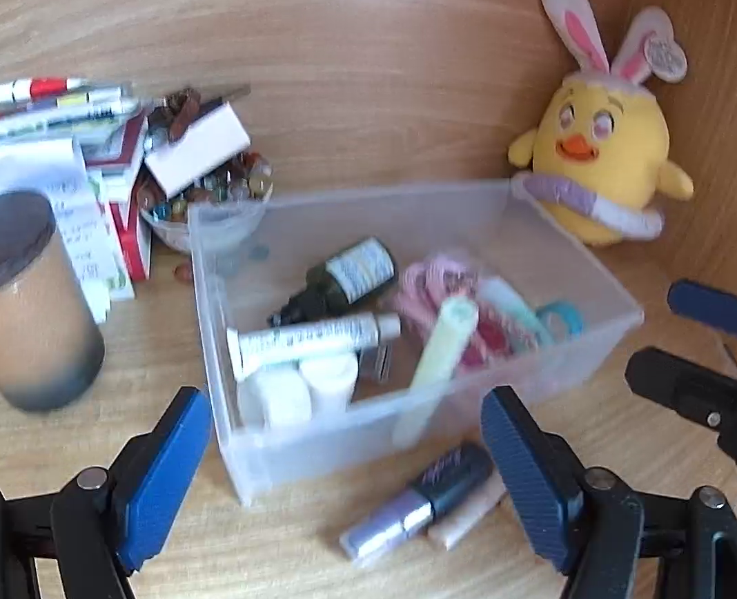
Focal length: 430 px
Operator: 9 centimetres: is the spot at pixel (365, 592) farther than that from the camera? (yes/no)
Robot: yes
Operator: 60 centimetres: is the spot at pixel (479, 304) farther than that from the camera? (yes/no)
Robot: no
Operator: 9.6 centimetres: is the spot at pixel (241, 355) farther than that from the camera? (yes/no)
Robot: yes
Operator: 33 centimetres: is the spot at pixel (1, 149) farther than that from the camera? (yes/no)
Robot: no
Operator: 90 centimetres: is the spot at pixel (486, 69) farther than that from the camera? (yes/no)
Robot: no
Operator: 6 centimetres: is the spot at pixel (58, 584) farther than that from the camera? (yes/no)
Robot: yes
